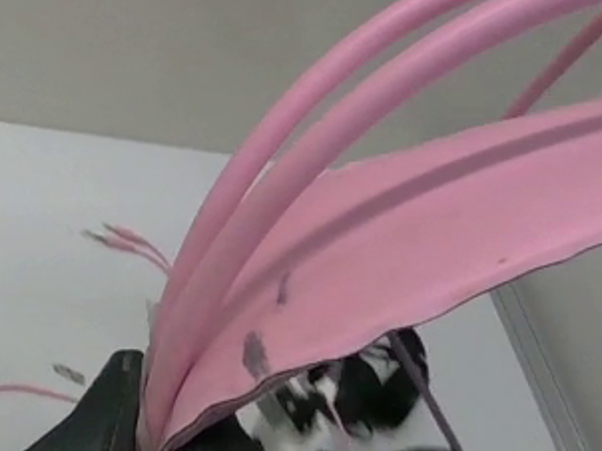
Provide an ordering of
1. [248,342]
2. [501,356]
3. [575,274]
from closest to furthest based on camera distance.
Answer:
[248,342] → [501,356] → [575,274]

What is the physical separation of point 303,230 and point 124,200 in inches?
29.83

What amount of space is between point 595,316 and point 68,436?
99.2cm

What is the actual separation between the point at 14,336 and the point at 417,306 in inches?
25.40

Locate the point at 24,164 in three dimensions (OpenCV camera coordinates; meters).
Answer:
(-0.293, -0.065, 0.809)

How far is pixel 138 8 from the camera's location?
763 mm

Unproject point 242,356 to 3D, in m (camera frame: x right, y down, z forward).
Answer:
(-0.008, 0.017, 0.101)

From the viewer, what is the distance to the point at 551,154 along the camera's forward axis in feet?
0.35

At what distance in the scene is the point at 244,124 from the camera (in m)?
0.93

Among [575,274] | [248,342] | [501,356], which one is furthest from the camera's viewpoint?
[575,274]

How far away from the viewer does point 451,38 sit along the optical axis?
100mm

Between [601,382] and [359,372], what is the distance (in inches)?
15.17

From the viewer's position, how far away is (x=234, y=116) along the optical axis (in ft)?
3.00

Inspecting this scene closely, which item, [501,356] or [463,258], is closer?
[463,258]

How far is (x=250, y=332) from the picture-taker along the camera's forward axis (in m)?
0.10

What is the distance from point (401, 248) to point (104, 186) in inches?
30.38

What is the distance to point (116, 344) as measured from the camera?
2.372ft

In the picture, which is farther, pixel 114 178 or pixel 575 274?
pixel 575 274

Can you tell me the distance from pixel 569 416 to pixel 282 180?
0.94 m

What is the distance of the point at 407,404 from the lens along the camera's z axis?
76.7cm

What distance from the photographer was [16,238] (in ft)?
2.44

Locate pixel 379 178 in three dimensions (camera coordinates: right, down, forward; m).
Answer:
(0.011, -0.006, 0.112)
